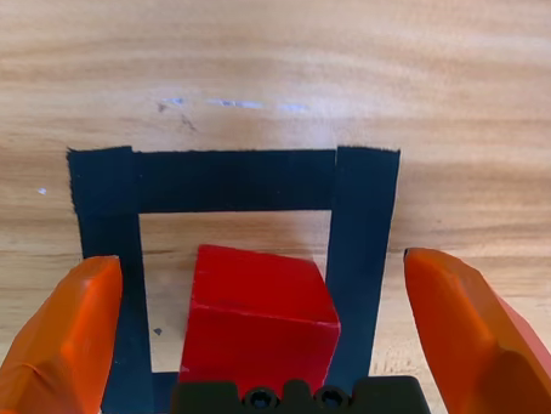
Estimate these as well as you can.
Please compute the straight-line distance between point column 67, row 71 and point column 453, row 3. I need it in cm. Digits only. 11.1
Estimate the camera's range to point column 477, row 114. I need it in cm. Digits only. 15.3
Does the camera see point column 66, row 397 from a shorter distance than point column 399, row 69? Yes.
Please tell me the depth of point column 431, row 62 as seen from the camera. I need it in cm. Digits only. 14.6
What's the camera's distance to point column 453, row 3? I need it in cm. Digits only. 14.2
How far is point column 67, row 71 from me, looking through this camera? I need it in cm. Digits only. 13.5
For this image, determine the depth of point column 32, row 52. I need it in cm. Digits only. 13.3
